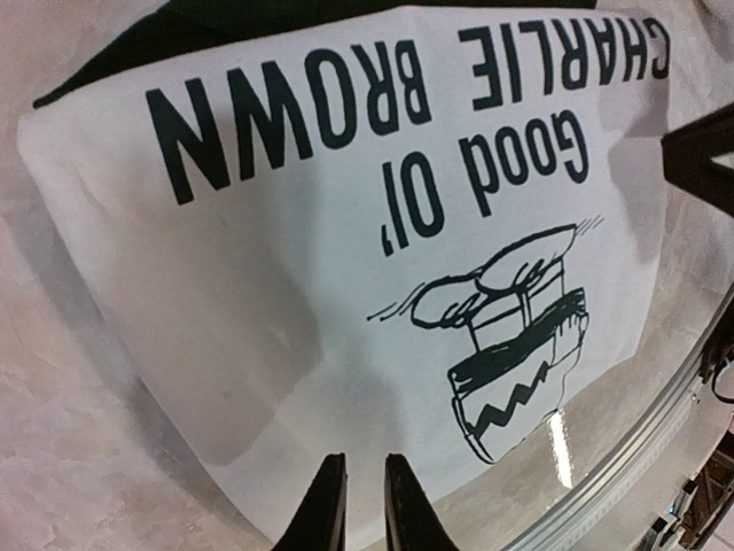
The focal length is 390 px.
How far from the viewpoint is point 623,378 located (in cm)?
26.1

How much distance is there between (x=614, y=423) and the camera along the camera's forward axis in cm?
27.8

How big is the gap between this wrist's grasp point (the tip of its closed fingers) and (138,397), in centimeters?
10.1

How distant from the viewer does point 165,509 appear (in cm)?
15.0

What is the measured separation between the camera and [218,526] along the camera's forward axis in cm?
16.3

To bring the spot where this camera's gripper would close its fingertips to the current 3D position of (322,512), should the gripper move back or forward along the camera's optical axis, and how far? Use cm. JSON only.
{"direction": "back", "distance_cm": 2.7}

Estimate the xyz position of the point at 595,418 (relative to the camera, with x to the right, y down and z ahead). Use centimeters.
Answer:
(18.5, 11.9, 25.9)

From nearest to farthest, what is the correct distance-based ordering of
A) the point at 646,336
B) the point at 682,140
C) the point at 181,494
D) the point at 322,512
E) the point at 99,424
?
the point at 322,512 < the point at 682,140 < the point at 99,424 < the point at 181,494 < the point at 646,336

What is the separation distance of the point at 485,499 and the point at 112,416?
238 millimetres

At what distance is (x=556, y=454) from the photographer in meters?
0.250

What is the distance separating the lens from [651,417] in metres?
0.315

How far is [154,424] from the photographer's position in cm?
13.9

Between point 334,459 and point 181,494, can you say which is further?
point 181,494

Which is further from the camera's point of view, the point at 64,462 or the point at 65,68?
the point at 64,462

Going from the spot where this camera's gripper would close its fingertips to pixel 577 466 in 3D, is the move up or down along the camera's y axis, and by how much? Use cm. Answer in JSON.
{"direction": "down", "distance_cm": 11.7}

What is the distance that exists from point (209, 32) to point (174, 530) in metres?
0.224

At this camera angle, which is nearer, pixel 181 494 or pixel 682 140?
pixel 682 140

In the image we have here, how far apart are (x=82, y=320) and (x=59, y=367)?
25 mm

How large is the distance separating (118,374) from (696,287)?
0.452 metres

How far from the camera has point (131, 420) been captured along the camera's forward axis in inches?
5.33

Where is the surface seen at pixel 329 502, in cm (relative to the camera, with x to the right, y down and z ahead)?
(-0.7, 4.7, 7.0)

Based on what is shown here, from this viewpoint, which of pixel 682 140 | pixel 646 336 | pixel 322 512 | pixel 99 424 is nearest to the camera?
pixel 322 512

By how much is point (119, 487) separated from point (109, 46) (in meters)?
0.186

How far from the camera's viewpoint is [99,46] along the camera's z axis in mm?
99

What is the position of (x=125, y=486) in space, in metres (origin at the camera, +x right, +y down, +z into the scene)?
(-0.112, 0.101, 0.140)

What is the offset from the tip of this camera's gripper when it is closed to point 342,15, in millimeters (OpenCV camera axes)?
(-8, -141, 24)
